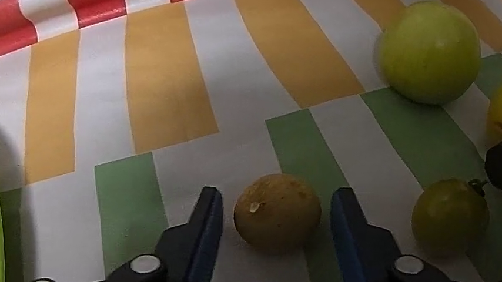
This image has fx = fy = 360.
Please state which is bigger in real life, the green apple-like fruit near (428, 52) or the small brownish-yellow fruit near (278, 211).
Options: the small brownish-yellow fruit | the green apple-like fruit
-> the green apple-like fruit
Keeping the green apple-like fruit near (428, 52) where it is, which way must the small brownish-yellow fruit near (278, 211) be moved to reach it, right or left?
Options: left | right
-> right
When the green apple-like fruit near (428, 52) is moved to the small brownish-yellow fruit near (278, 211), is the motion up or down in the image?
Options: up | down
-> down
